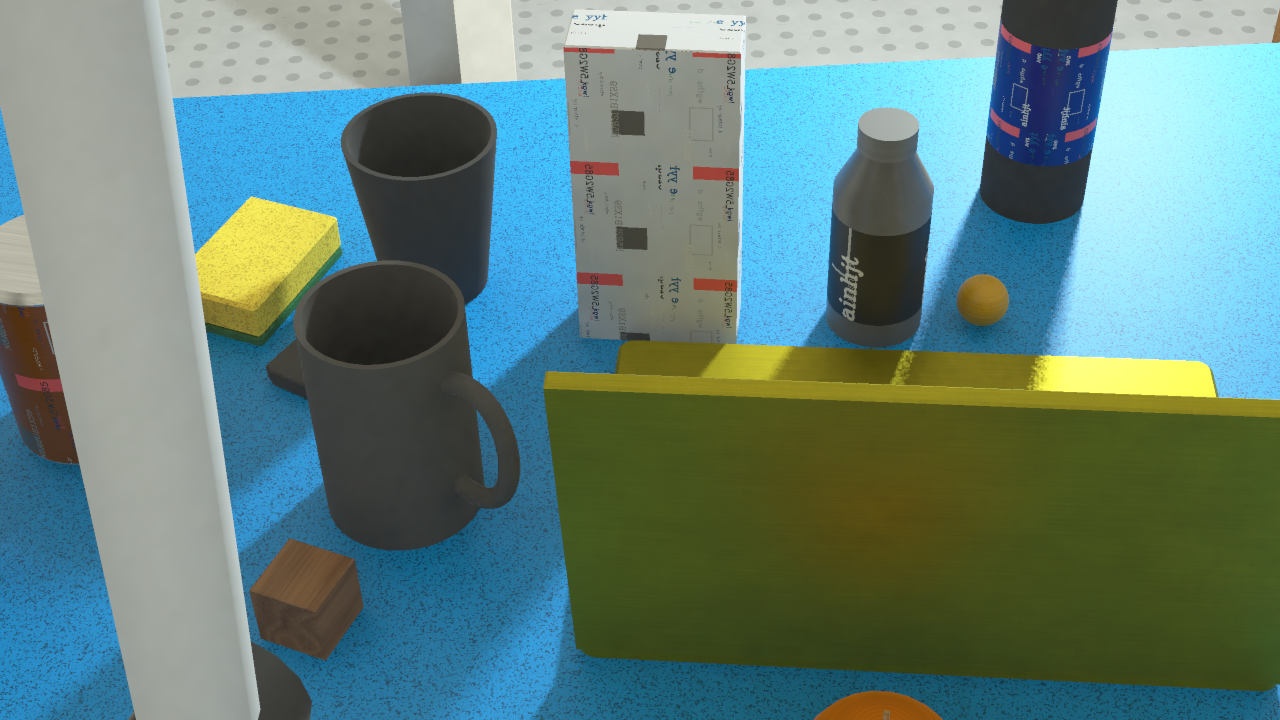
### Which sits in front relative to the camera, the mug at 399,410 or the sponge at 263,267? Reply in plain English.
The mug is nearer.

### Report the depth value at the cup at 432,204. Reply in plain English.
Roughly 0.931 m from the viewpoint.

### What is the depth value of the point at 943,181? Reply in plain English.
The camera is 1.070 m from the point at 943,181.

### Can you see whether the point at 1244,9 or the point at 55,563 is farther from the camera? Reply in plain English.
The point at 1244,9 sits farther back.

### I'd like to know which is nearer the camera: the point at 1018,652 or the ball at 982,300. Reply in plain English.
The point at 1018,652 sits closer.

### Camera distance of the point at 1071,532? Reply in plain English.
The point at 1071,532 sits about 0.698 m away.

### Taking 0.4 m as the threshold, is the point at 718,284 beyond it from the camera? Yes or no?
yes

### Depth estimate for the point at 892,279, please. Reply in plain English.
0.929 m from the camera.

